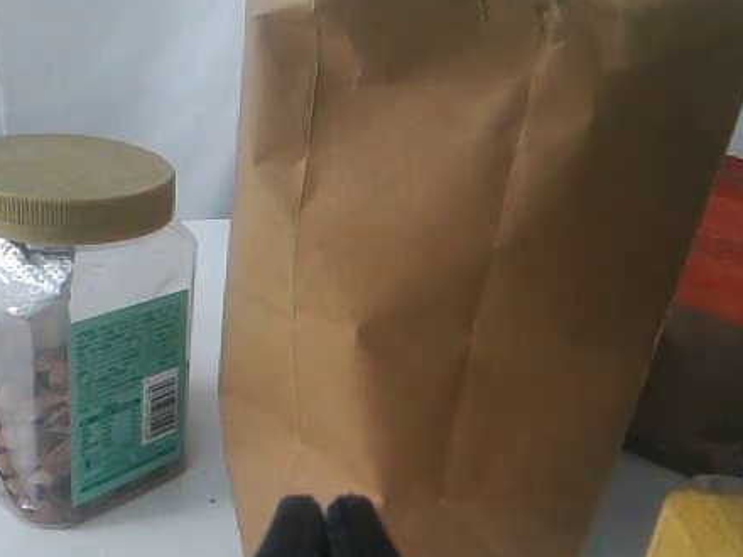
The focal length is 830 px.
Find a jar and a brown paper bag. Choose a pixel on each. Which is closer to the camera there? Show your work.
Jar: at (65, 259), depth ≈ 33.6 cm
Brown paper bag: at (480, 149), depth ≈ 27.0 cm
Depths: 27.0 < 33.6
Answer: brown paper bag
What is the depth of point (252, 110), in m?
0.284
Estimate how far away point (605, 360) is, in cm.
31.3
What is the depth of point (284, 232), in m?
0.299
